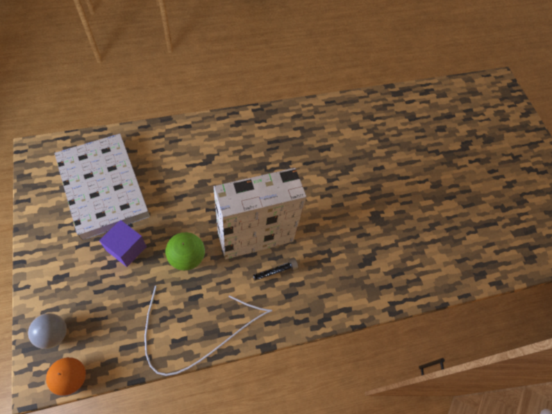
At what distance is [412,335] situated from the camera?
1.85 metres

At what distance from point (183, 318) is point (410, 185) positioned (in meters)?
0.64

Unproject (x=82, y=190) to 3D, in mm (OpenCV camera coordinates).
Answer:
(-438, -37, 1003)

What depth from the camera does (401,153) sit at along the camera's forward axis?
115.9 cm

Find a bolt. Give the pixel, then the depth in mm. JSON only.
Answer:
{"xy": [278, 269], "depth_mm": 966}

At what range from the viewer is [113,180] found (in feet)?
3.35

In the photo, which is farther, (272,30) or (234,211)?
(272,30)

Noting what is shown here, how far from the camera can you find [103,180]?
3.341ft

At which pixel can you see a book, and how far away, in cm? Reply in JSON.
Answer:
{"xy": [101, 186], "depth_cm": 101.2}

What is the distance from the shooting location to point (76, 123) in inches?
86.18

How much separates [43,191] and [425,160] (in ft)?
3.10

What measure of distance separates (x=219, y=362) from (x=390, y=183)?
0.59 metres

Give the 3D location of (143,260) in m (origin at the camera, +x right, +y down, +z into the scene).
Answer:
(-0.292, 0.119, 0.974)

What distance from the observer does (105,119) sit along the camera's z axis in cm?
221.4

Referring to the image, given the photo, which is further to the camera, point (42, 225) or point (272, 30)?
point (272, 30)

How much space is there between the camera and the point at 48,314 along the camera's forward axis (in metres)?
0.86

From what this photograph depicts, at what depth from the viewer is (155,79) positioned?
7.723 ft

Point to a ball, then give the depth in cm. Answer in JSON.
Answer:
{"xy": [47, 330], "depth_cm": 83.3}

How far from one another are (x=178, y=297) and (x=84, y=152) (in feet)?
1.37
